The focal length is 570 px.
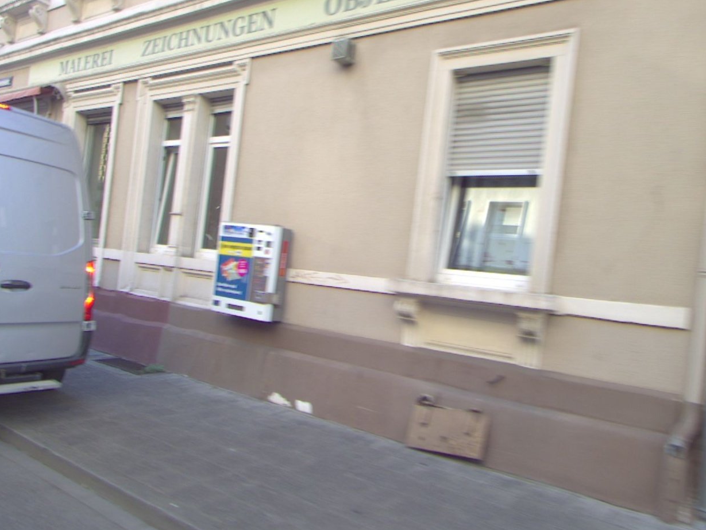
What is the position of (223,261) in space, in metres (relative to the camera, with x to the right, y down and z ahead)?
(-1.51, -0.03, 6.76)

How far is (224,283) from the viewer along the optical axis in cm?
672

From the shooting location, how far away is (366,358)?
5649mm

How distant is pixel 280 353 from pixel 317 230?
1.37m

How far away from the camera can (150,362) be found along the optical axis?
299 inches

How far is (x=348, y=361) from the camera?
5.80m

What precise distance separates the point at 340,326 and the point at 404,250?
3.51 feet

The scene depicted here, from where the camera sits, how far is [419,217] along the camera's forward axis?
548 centimetres

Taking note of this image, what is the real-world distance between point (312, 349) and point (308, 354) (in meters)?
0.07

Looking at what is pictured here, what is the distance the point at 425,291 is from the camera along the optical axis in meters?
5.13

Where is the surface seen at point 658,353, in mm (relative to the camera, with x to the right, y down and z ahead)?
(2307, 639, 4120)

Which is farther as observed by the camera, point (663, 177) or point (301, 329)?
point (301, 329)

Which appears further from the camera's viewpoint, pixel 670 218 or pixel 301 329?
pixel 301 329

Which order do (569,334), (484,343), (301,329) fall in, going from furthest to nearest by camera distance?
(301,329) > (484,343) > (569,334)

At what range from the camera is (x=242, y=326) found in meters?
6.80

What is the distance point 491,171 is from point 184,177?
443 centimetres

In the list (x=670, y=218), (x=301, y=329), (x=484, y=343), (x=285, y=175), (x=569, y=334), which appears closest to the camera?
(x=670, y=218)

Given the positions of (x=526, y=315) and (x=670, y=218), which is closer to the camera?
(x=670, y=218)

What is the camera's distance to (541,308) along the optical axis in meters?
4.51

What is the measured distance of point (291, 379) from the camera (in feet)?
20.0

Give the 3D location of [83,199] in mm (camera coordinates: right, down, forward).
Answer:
(-2531, -580, 5547)

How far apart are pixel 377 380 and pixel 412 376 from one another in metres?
0.37

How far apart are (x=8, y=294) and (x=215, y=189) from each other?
11.8 ft
